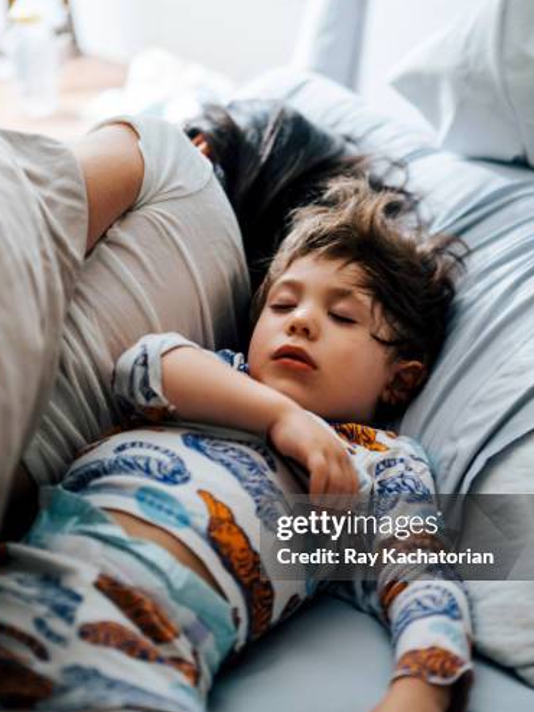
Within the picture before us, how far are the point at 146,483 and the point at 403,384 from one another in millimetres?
371

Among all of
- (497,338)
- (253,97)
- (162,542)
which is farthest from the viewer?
(253,97)

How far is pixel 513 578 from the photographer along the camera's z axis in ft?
2.58

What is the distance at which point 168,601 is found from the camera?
690 millimetres

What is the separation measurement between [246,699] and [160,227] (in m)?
0.51

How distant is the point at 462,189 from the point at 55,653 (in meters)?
0.82

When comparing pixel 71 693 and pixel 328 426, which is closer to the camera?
pixel 71 693

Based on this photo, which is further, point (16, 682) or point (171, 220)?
point (171, 220)

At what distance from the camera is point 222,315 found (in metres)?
1.03

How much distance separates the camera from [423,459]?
0.90 metres

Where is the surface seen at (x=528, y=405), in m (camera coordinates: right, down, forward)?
(0.26, 0.05, 0.86)

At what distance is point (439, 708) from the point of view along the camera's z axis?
666 millimetres

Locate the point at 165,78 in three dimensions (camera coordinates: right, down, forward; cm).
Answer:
(-24, -66, 212)

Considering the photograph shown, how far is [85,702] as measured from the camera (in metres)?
0.59

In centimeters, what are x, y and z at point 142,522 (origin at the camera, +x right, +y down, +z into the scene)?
(-11, 14, 73)

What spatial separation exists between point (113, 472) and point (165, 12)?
2.19 metres

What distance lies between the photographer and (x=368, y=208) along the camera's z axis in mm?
1058

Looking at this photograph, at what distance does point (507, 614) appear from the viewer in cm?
77

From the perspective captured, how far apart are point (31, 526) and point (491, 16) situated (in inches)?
35.3

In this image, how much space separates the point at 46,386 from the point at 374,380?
39 cm

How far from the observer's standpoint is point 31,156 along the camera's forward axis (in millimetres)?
861

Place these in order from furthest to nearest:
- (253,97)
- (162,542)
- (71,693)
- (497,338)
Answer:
(253,97) > (497,338) > (162,542) > (71,693)
